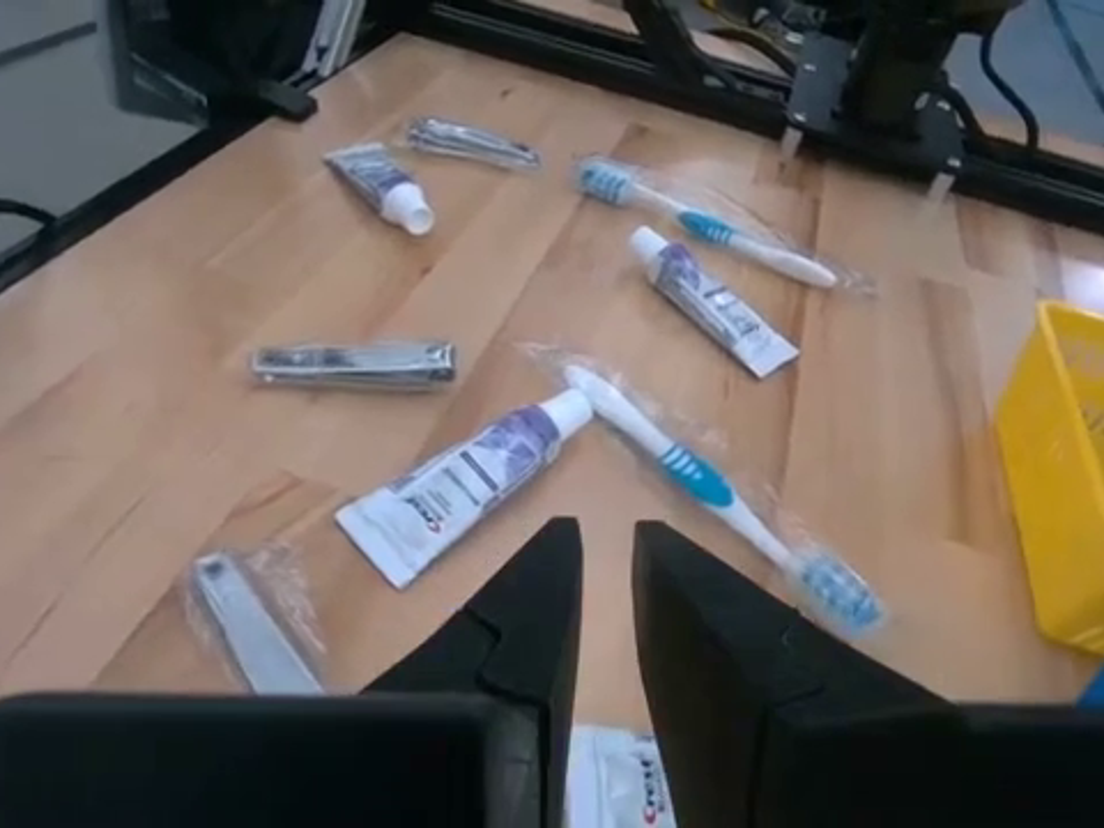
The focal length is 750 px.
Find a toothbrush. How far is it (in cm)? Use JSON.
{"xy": [824, 583], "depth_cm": 25.2}
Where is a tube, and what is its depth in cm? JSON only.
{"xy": [405, 520], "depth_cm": 25.6}
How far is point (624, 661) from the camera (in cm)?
24.0
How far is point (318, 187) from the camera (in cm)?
40.4
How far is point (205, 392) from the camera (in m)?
0.29
